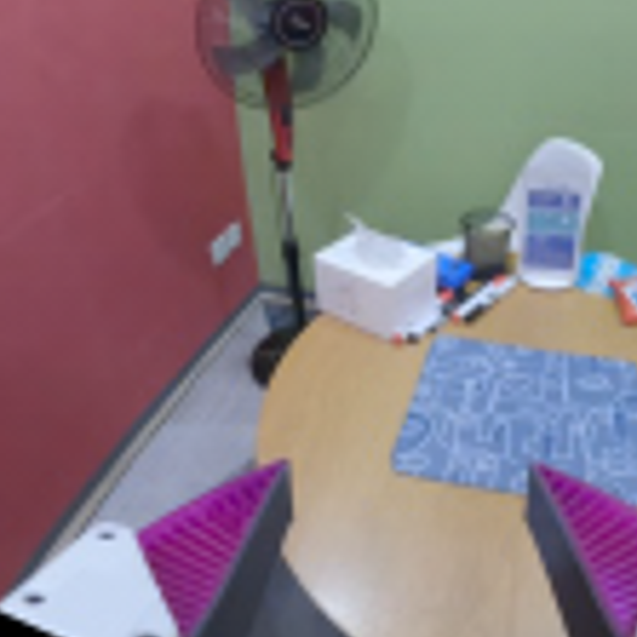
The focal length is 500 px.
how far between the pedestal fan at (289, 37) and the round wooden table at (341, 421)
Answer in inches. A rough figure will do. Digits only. 33
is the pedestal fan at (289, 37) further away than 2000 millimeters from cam no
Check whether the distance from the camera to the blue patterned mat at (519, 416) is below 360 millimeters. no
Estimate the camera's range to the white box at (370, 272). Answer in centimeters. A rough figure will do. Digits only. 69
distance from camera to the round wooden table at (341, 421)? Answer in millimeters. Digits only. 599
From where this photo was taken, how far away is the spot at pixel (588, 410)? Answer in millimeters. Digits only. 550
